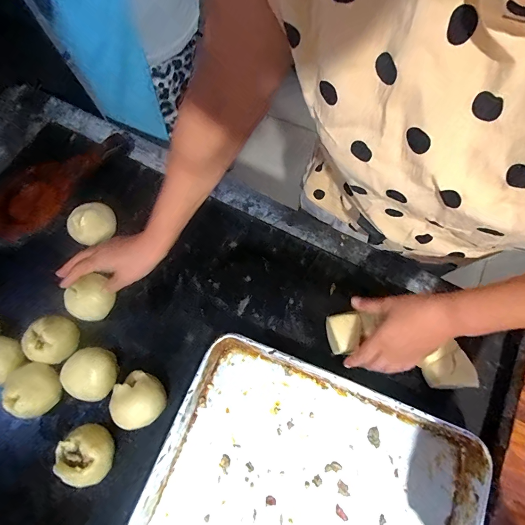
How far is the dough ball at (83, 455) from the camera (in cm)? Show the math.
Edge pixels: (84, 424), (84, 488)
True size ≈ 9.0 cm
Size in pixels = 488 - 424 = 64 px
Focal length ≈ 330 px
Depth = focal length × true size / size in pixels = 330 × 9.0 / 64 = 46.4 cm
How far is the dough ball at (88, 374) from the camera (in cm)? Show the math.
Edge pixels: (59, 374), (117, 374)
True size ≈ 9.0 cm
Size in pixels = 117 - 59 = 58 px
Depth = focal length × true size / size in pixels = 330 × 9.0 / 58 = 51.2 cm
